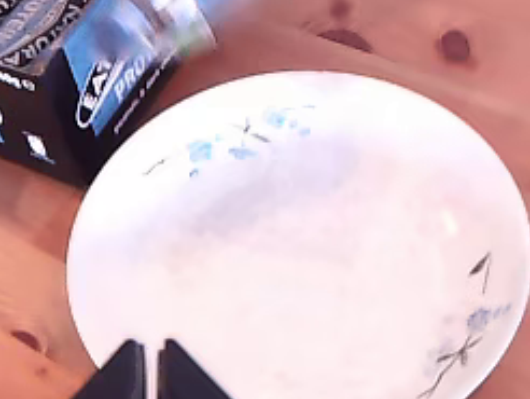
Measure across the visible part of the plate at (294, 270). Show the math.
Actual size ≈ 19.3 cm
Edge pixels: (113, 160), (508, 349)
Size in the image = √((508 − 113)² + (349 − 160)²) = 438 px
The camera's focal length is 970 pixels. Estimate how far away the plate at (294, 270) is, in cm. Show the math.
Distance = focal length × actual size ÷ size in the image = 970 × 19.3 ÷ 438 = 42.7 cm
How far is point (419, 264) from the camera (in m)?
0.426
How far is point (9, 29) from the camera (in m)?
0.527
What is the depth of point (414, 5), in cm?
53.2
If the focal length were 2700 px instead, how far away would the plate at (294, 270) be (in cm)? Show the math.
Distance = focal length × actual size ÷ size in the image = 2700 × 19.3 ÷ 438 = 119.0 cm
